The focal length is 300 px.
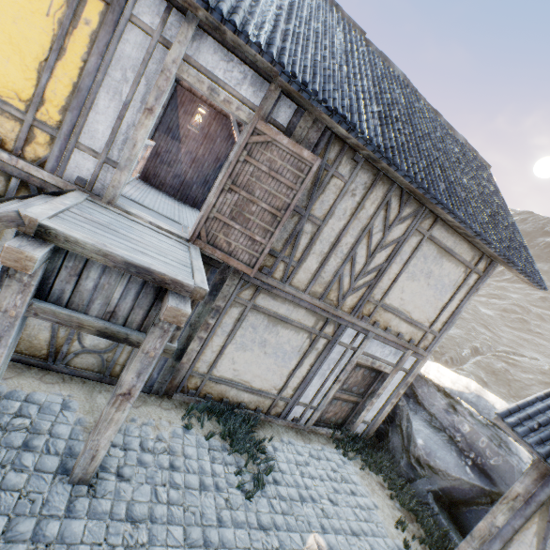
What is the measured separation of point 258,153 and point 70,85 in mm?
2608

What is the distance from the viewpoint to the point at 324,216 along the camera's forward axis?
5568 mm

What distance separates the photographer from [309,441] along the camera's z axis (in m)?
7.19

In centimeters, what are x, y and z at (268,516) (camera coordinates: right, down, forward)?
(-10, 388, 490)

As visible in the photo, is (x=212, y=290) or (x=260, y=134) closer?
(x=260, y=134)

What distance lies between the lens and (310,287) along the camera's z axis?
19.7ft

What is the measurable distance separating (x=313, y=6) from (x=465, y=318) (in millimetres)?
50121

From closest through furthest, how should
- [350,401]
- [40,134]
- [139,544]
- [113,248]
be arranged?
1. [113,248]
2. [139,544]
3. [40,134]
4. [350,401]

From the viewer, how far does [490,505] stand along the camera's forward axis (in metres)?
6.86

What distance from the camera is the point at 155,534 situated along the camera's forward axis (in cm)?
381

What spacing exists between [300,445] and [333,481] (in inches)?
36.9

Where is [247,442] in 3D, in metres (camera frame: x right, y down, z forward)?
(-0.54, 3.22, 5.84)

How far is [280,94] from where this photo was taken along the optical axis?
4.56m

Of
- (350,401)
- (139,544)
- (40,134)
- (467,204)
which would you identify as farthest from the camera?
(350,401)

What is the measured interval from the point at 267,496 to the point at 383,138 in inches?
253

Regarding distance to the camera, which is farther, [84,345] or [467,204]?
[467,204]

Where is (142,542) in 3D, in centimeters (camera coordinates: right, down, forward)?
(-162, 324, 367)

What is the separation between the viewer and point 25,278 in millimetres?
2775

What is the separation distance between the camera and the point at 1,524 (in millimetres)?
3122

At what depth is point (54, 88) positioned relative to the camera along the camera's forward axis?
3768 millimetres

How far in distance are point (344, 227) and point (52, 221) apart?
4574 millimetres

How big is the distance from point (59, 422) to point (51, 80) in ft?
15.5
